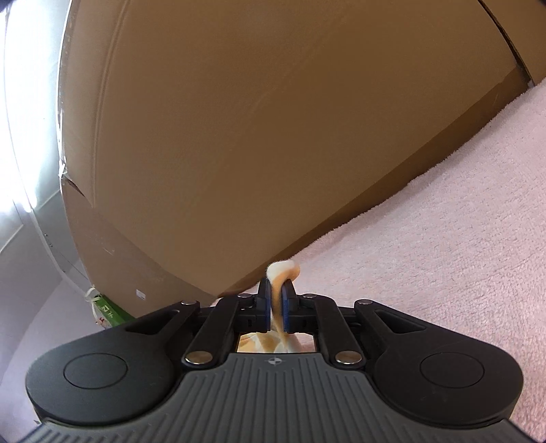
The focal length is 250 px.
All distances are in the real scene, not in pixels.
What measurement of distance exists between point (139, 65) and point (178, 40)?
0.229ft

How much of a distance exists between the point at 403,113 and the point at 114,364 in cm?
25.8

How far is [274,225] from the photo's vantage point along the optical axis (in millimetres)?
368

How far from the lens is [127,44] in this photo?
0.685 ft

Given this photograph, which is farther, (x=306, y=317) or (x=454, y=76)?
(x=454, y=76)

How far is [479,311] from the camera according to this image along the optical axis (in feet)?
0.339

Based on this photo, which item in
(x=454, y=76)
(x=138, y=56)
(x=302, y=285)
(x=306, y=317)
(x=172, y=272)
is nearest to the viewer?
(x=306, y=317)

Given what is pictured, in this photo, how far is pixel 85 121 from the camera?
0.314m

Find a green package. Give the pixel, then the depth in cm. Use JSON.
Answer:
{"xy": [109, 312], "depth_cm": 112.6}

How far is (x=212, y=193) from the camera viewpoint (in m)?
0.352

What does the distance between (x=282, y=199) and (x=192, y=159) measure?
5.05 inches

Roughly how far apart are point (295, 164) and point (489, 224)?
20.5cm

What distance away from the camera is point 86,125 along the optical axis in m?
0.321

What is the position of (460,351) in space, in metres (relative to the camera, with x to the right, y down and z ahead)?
(0.050, 0.035, 0.049)

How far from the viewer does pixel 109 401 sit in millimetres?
35

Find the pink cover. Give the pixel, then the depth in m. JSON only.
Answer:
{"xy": [444, 221], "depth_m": 0.173}

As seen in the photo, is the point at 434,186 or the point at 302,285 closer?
the point at 434,186

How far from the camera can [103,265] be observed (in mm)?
769

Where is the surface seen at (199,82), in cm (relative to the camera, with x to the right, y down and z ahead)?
(-8.1, -14.6, 23.2)
